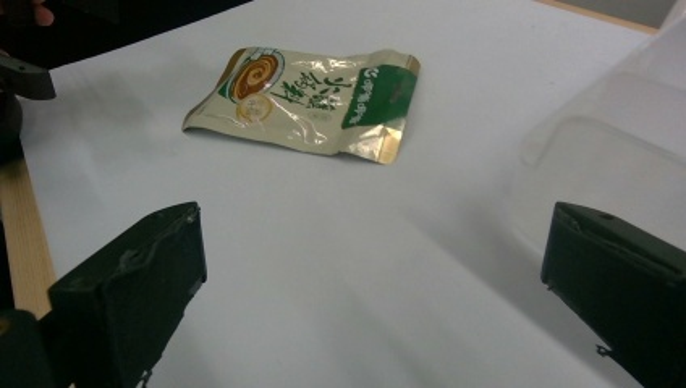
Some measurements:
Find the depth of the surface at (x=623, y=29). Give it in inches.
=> 13.1 in
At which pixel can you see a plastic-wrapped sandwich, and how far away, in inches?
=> No plastic-wrapped sandwich visible
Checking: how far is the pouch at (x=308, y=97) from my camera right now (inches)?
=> 11.3 in
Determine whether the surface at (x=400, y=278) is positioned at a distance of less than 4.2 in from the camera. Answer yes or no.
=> No
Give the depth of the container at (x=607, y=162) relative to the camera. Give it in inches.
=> 5.0 in
